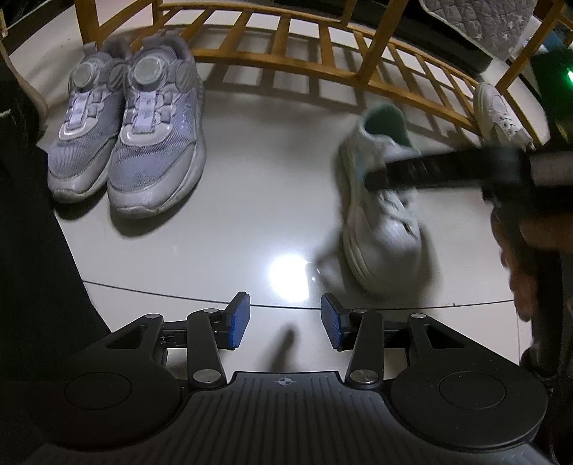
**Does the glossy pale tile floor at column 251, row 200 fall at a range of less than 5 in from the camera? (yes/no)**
no

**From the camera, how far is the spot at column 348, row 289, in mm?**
223 mm

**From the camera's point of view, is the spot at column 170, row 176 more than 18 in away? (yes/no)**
no

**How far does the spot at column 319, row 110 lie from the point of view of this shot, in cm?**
31.0 cm

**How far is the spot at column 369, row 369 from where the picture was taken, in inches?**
2.5 in

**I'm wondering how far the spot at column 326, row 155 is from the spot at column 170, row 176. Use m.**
0.164 m

